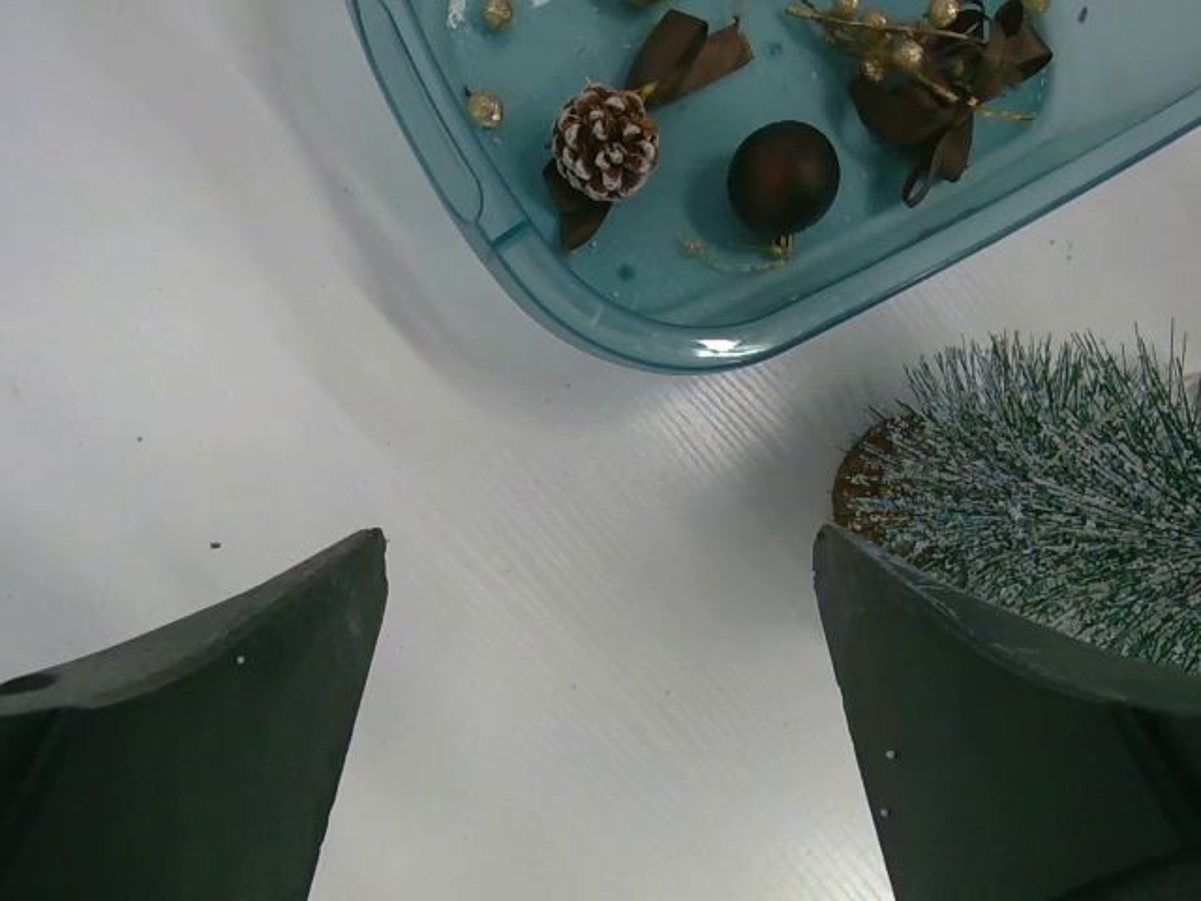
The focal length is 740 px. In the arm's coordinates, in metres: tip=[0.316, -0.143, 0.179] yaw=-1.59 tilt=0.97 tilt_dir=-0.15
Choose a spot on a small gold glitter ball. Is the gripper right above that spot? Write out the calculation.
Small gold glitter ball: pixel (485, 102)
Where the gripper would land: (528, 529)
Error right in the image ~ -0.020 m
Error up in the image ~ 0.182 m
Image right, in the arm's axes = (cos(yaw), sin(yaw)) = (cos(-1.59), sin(-1.59)) = (-0.019, -1.000)
Image up, in the arm's axes = (-sin(yaw), cos(yaw)) = (1.000, -0.019)
Move = error right * image right + error up * image up = -0.020 * (-0.019, -1.000) + 0.182 * (1.000, -0.019) = (0.182, 0.017) m
Goal = tip + move = (0.316, -0.143) + (0.182, 0.017) = (0.498, -0.126) m
Distance to move = sqrt(0.182**2 + 0.017**2) = 0.183 m
Lined up (within 0.02 m)? 0.183 >= 0.02, so no
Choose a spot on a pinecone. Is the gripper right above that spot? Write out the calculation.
Pinecone: pixel (607, 136)
Where the gripper would land: (528, 529)
Error right in the image ~ 0.028 m
Error up in the image ~ 0.157 m
Image right, in the arm's axes = (cos(yaw), sin(yaw)) = (cos(-1.59), sin(-1.59)) = (-0.019, -1.000)
Image up, in the arm's axes = (-sin(yaw), cos(yaw)) = (1.000, -0.019)
Move = error right * image right + error up * image up = 0.028 * (-0.019, -1.000) + 0.157 * (1.000, -0.019) = (0.156, -0.031) m
Goal = tip + move = (0.316, -0.143) + (0.156, -0.031) = (0.472, -0.174) m
Distance to move = sqrt(0.156**2 + (-0.031)**2) = 0.159 m
Lined up (within 0.02 m)? 0.159 >= 0.02, so no
